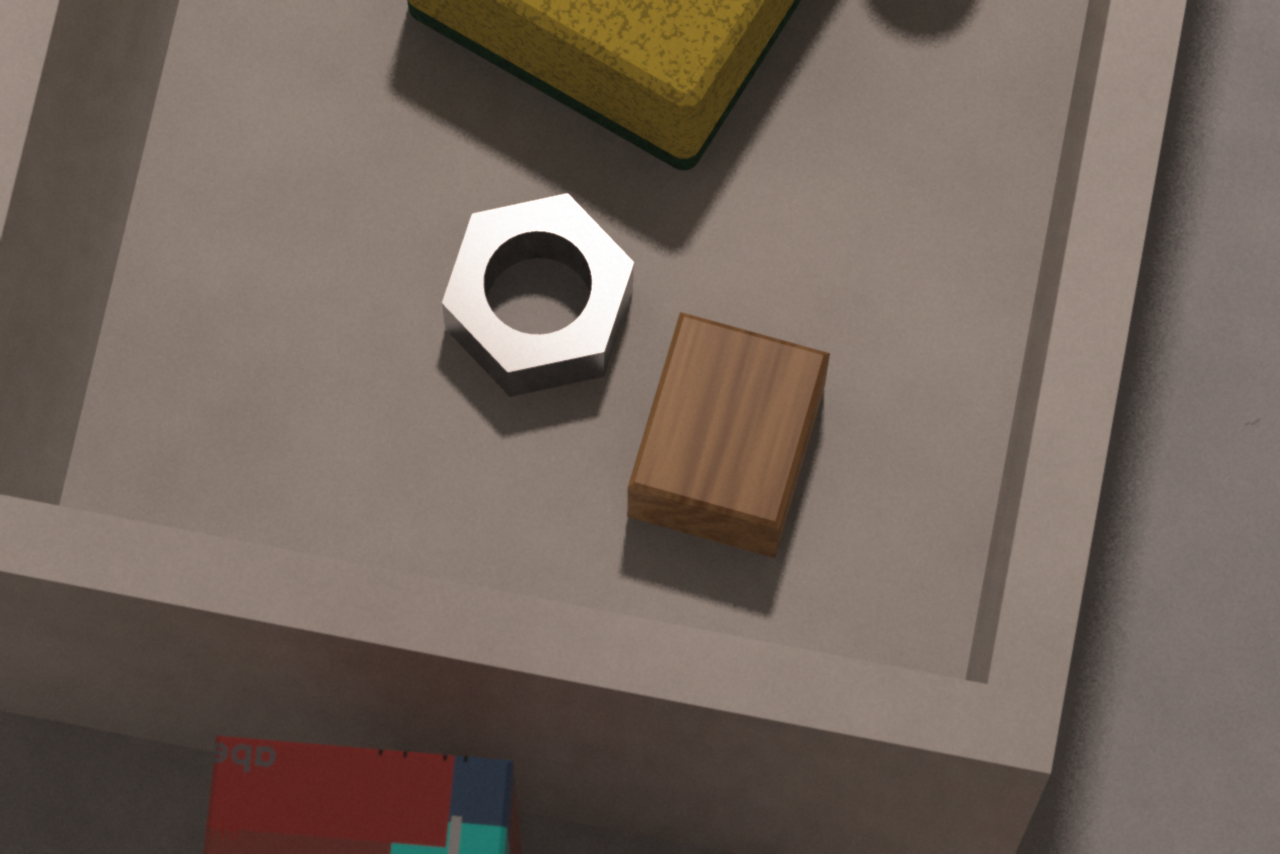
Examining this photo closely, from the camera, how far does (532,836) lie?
2.894 feet

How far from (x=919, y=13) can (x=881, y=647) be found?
12.8 centimetres

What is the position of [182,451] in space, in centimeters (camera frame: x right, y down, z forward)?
(-8.7, 0.5, 89.9)

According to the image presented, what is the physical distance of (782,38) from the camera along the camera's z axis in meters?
0.922

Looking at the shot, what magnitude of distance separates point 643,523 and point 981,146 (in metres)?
0.100

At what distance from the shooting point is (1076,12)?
0.924 meters

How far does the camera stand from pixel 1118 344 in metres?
0.783

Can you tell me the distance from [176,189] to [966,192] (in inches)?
6.02

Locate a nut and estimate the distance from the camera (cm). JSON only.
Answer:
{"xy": [519, 242], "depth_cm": 89.8}

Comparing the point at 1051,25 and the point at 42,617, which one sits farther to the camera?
the point at 1051,25

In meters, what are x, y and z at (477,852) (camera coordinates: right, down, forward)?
(-0.024, 0.063, 0.694)

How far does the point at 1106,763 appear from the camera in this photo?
2.908 feet

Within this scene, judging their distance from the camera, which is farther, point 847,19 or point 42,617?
point 847,19

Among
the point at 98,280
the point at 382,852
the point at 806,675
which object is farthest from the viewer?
the point at 98,280

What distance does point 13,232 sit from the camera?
798 millimetres

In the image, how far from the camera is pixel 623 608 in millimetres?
891

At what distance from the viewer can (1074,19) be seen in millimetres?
924

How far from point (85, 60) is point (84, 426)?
93 mm
